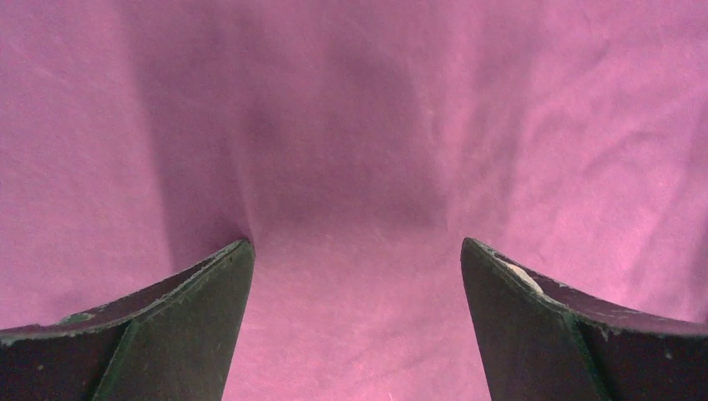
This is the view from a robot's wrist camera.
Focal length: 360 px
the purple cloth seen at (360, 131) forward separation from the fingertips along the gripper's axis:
0.03m.
